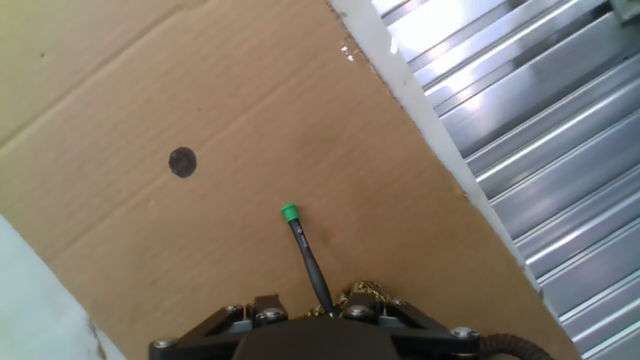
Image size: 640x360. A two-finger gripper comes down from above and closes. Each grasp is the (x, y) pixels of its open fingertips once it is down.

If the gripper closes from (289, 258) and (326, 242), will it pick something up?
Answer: Yes

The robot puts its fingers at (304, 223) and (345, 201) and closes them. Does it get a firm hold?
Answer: No

